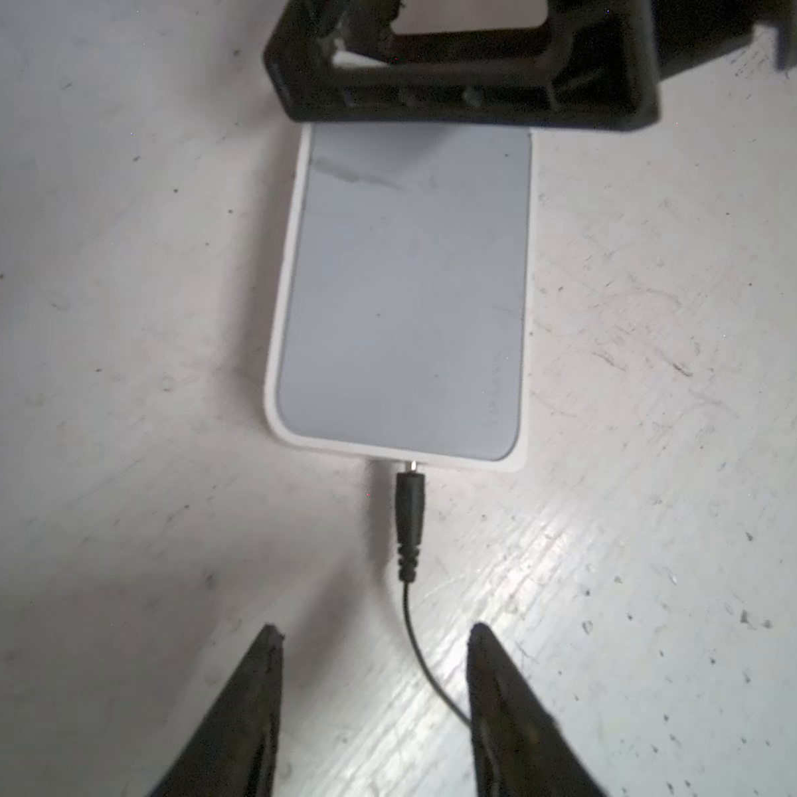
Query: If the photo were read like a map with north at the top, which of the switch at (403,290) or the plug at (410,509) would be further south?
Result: The plug.
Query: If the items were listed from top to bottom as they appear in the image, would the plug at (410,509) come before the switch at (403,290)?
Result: No.
